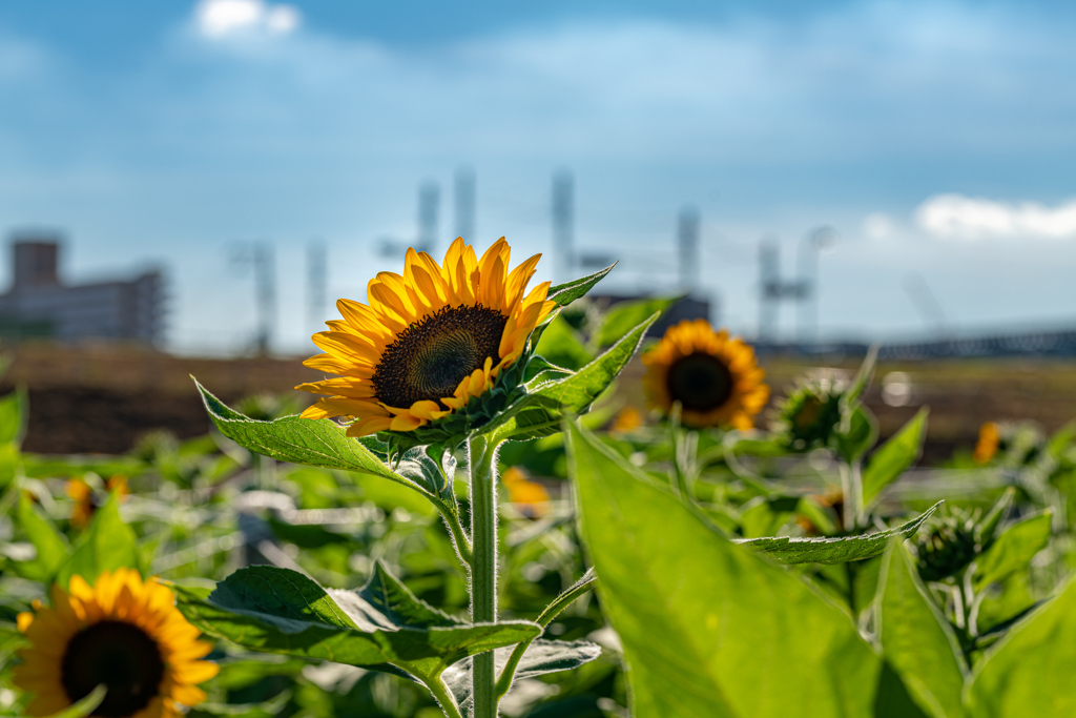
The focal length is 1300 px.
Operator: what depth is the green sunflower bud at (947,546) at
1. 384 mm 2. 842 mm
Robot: 2
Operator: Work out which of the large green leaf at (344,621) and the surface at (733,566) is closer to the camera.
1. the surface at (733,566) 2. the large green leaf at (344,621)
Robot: 1
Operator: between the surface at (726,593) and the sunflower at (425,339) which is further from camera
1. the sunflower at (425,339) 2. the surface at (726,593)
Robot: 1
